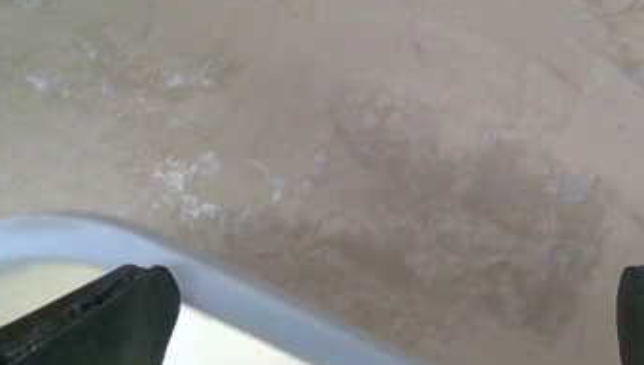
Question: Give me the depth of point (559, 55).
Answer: Point (559, 55) sits about 0.383 meters away.

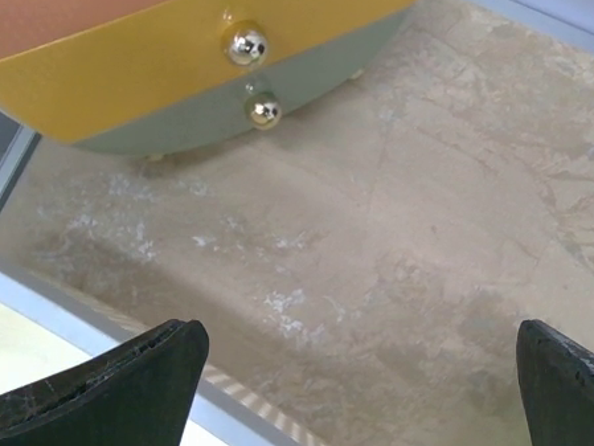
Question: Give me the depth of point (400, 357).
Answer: Point (400, 357) sits about 0.390 meters away.

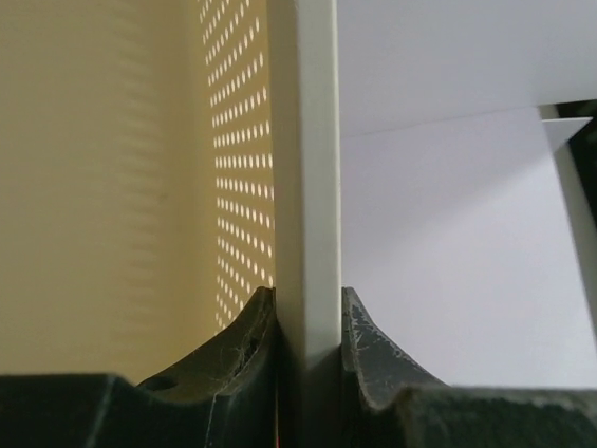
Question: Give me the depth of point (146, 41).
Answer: Point (146, 41) sits about 0.273 meters away.

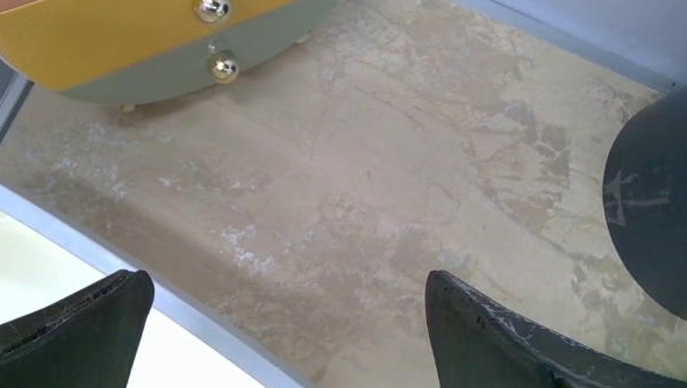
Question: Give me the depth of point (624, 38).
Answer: Point (624, 38) sits about 0.492 meters away.

